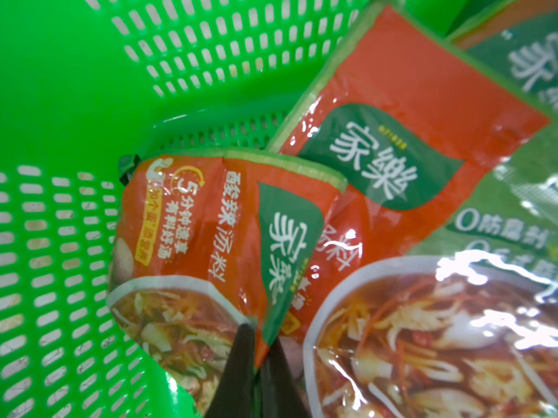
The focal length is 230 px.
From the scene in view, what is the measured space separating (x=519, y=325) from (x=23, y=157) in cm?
18.5

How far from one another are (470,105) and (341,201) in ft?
0.148

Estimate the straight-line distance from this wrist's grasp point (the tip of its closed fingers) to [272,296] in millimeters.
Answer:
29

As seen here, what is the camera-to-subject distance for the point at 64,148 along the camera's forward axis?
101mm

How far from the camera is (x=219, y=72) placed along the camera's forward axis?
0.400 feet

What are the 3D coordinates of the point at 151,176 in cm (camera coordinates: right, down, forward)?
(-5.3, -1.3, 9.2)

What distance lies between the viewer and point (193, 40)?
4.05 inches

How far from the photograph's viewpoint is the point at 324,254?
87mm

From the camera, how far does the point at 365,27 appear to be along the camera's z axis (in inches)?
3.01

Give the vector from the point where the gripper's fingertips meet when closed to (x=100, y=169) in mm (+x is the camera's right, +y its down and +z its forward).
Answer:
(-88, -69, 23)

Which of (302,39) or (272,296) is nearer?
(272,296)

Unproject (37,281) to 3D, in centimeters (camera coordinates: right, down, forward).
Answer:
(-9.8, 2.8, 8.6)

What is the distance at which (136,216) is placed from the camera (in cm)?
9.5

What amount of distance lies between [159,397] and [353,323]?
4.94 inches

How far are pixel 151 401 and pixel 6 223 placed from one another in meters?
0.115

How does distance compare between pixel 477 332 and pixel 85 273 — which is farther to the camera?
pixel 85 273

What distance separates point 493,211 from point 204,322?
0.100m

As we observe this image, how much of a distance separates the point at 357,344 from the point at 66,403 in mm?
121

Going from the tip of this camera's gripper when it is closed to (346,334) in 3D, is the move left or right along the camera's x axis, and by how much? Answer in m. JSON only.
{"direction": "right", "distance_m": 0.034}

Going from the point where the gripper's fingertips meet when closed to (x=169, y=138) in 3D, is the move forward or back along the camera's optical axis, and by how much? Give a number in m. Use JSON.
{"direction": "forward", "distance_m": 0.043}

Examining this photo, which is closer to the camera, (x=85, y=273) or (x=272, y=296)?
(x=272, y=296)

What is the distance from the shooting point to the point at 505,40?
0.268 ft

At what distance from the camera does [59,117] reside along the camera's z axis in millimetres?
96

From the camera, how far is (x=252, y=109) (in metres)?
0.139

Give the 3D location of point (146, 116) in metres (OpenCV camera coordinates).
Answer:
(-0.079, -0.052, 0.131)
